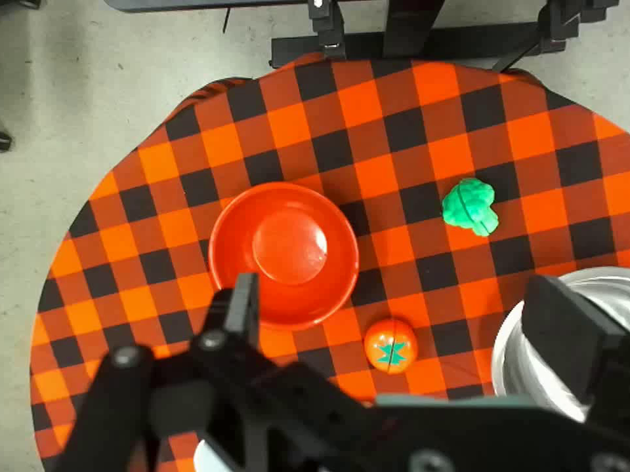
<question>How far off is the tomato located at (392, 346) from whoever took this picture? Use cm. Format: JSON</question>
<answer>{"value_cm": 53.0}</answer>
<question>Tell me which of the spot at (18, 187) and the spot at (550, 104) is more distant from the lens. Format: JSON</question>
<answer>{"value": "spot at (18, 187)"}</answer>
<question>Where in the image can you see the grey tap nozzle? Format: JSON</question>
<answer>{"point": null}</answer>
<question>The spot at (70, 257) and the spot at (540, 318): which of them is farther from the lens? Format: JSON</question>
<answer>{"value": "spot at (70, 257)"}</answer>
